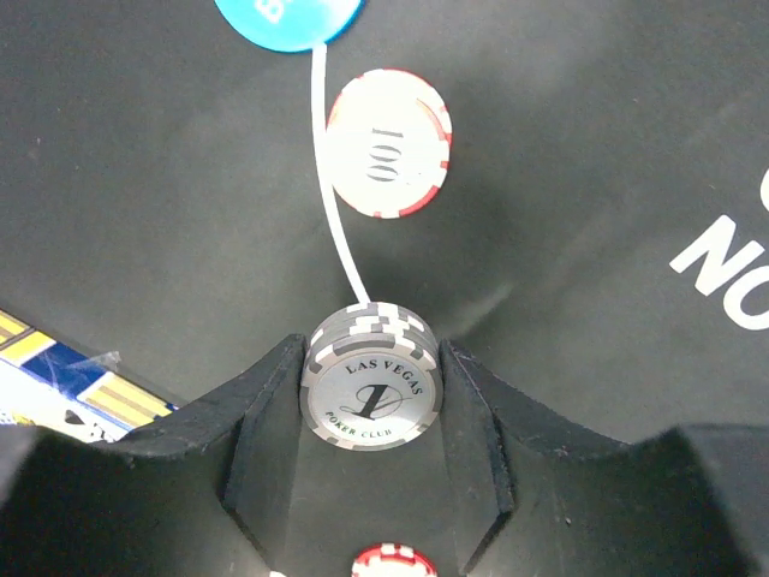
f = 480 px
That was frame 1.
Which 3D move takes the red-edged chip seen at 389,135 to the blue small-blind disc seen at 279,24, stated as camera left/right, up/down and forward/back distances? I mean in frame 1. 33 mm to the left, 32 mm up and 7 mm back.
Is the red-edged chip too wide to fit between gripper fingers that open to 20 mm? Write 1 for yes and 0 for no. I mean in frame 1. 1
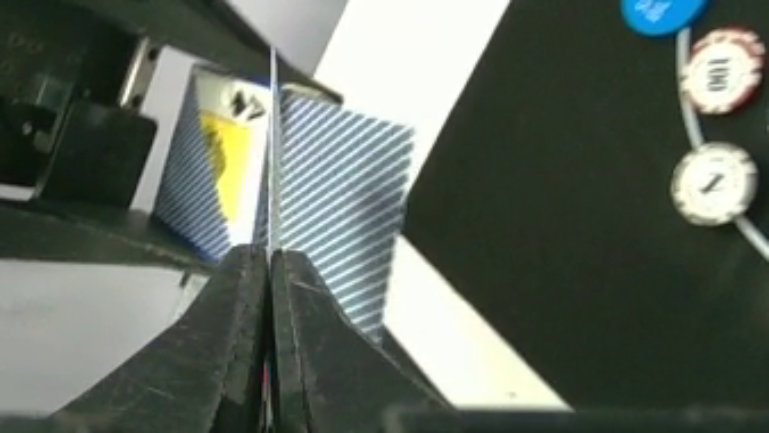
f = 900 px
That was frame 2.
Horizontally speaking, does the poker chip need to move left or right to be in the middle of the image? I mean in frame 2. Left.
